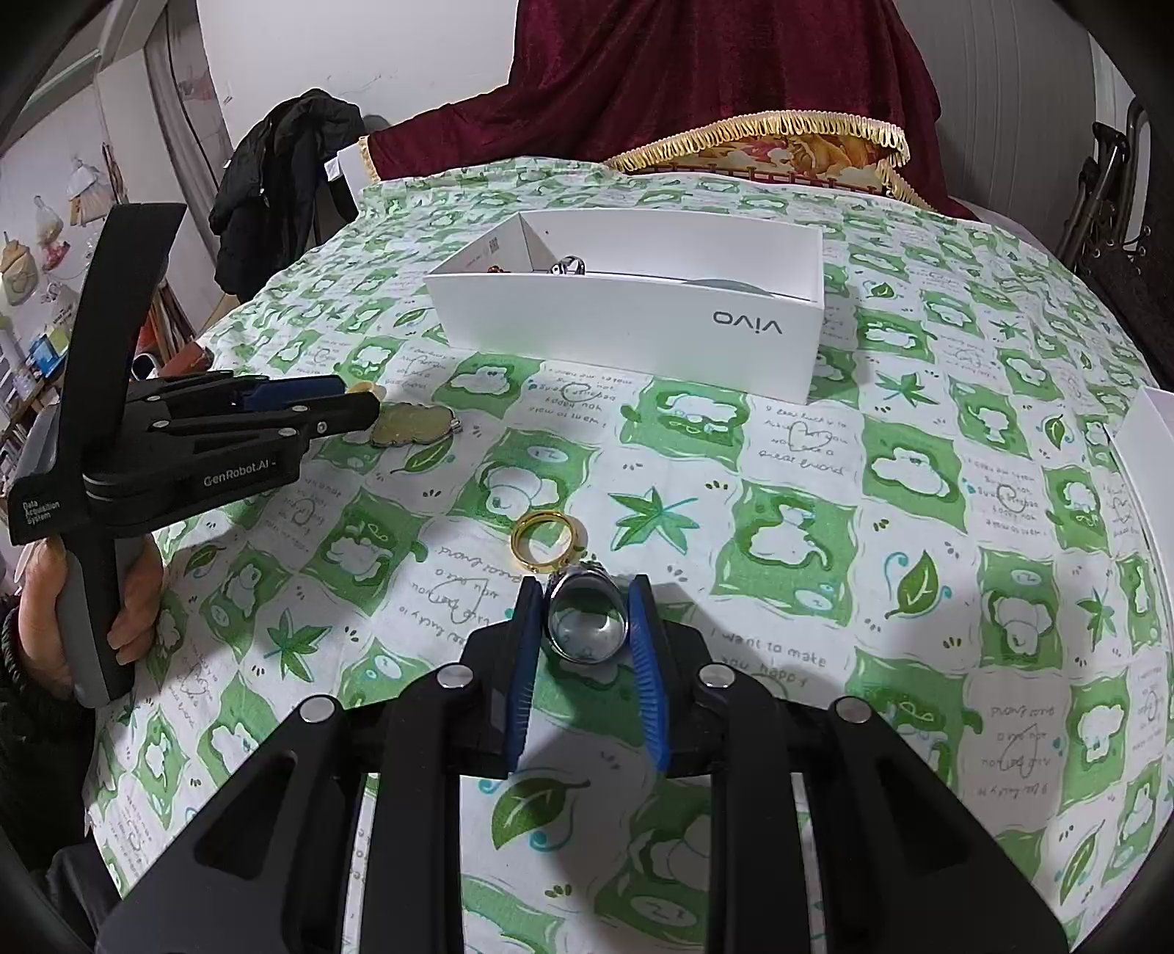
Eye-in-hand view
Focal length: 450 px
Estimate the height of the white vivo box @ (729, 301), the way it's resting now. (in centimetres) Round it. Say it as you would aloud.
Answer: four centimetres
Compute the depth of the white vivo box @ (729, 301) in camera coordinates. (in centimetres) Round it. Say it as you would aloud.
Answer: fifteen centimetres
